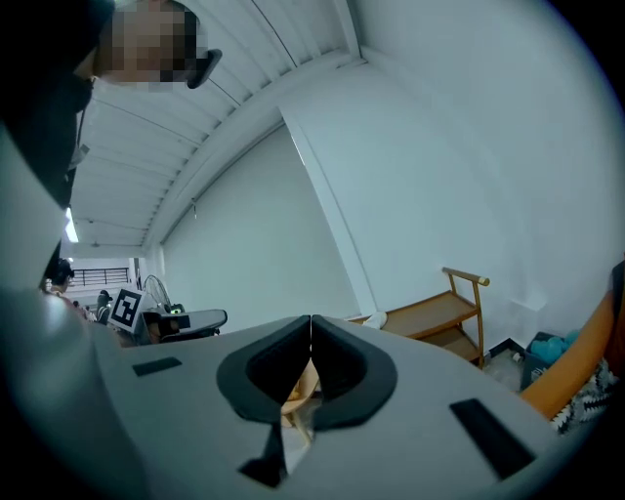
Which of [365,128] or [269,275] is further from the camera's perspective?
[269,275]

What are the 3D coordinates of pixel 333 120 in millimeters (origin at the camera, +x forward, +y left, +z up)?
(896, -151, 943)

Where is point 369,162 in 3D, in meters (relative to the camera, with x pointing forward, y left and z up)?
(0.822, -0.355, 0.532)

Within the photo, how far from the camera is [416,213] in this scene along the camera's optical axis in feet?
2.413

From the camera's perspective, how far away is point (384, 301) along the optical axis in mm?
796

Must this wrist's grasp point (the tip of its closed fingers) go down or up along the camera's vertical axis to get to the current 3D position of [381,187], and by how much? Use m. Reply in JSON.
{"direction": "up", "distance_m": 0.413}

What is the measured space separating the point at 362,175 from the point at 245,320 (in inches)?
68.67

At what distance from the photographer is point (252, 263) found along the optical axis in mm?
1381

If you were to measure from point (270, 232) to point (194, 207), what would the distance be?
1489mm

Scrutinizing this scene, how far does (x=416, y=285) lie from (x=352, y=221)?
53.9 centimetres

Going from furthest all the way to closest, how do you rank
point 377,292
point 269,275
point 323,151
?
point 269,275, point 323,151, point 377,292

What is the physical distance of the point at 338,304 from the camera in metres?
1.101

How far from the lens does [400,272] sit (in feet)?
2.522

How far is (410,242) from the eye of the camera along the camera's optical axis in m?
0.750

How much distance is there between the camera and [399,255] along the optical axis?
30.38 inches

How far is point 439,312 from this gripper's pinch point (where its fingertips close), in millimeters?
740

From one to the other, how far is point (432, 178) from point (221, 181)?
2089 millimetres

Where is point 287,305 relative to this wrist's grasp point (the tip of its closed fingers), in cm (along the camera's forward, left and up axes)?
(114.4, 22.2, -46.5)

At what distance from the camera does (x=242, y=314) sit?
4.752 ft

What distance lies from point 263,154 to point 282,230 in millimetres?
863

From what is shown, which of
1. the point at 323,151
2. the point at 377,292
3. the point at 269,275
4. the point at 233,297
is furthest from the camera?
the point at 233,297

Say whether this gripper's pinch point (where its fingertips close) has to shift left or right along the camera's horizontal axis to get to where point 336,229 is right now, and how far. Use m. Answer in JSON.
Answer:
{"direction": "right", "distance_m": 0.149}

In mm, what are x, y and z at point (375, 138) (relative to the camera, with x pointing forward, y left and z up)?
(802, -411, 720)

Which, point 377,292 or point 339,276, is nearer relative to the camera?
point 377,292

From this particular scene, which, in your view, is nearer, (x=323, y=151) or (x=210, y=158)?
(x=323, y=151)

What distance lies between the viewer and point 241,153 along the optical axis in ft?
4.730

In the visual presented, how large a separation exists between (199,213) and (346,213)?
6.515 ft
